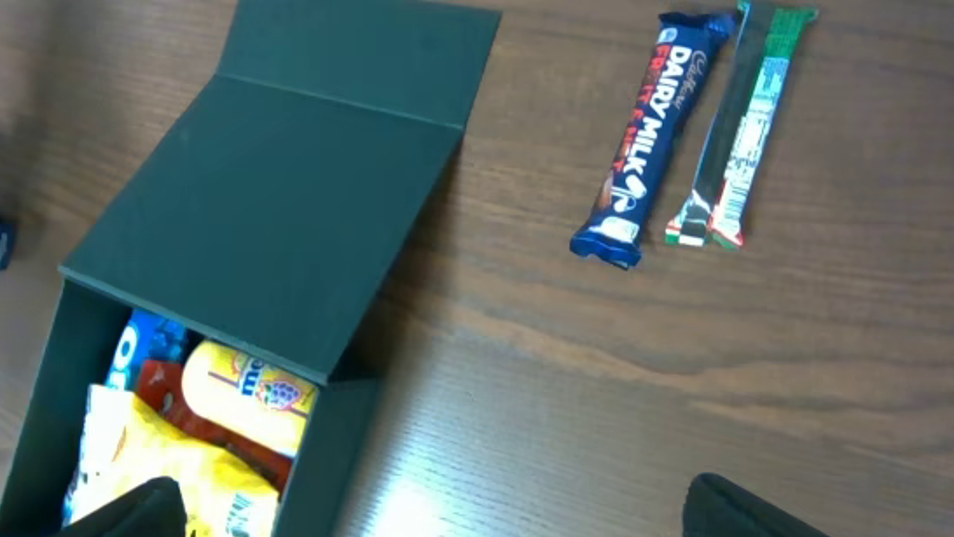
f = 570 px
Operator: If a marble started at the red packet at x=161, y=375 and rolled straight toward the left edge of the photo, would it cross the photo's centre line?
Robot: no
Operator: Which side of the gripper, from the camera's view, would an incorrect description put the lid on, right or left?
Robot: right
